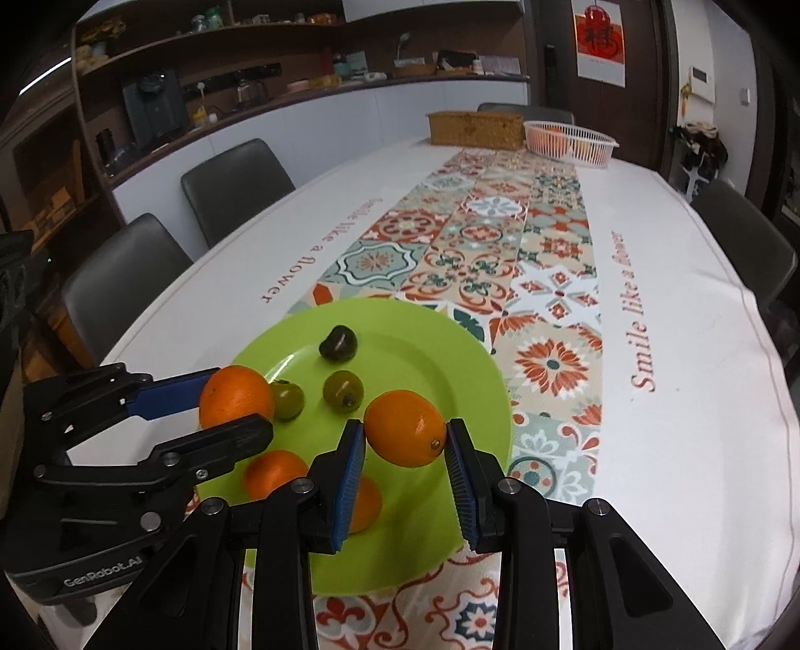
If this scene were split into depth-ordered layers for compositing, would the layer for the dark small fruit located at (340,346) sit below the layer for the smaller orange located at (234,393)? -> Yes
Flicking between left and right images of a stereo camera here, which would appear to jump less: the dark small fruit located at (340,346) or the smaller orange located at (234,393)? -> The dark small fruit
